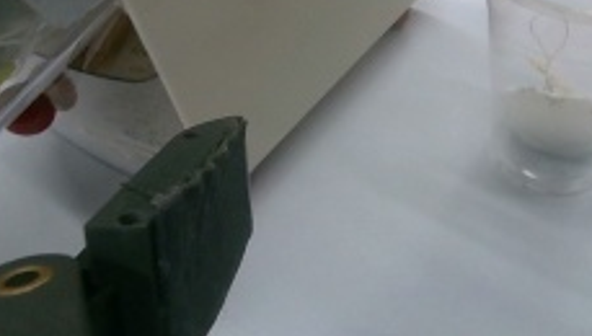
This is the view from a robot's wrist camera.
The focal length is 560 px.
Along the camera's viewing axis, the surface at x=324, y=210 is 0.226 m out.
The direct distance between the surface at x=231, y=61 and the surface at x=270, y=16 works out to 0.021 m.
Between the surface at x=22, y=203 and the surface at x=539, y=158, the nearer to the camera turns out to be the surface at x=539, y=158.
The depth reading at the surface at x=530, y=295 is 0.189 m.
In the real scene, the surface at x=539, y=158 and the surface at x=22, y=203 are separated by 0.211 m, point to point.
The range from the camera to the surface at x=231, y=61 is 0.185 m.
